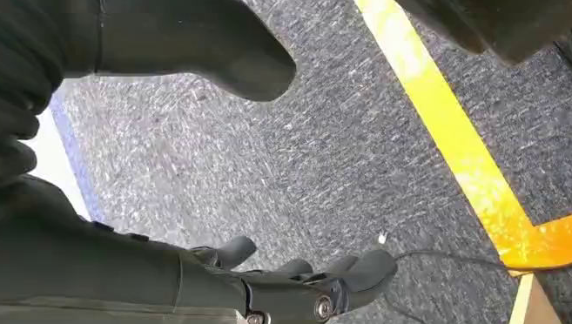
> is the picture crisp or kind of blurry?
it's a bit soft and grainy, without much fine detail.
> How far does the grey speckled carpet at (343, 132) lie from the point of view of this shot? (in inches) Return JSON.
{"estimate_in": 27.7}
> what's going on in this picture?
a dark robotic hand is held over a grey speckled carpet with a bright yellow stripe on it.
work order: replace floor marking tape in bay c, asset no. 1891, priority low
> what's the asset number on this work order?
the asset number is 1891.
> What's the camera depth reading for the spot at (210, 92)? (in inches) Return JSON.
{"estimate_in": 35.2}
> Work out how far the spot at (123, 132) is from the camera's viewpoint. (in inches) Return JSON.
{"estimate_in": 44.2}
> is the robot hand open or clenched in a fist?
open
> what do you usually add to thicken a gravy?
flour or cornstarch
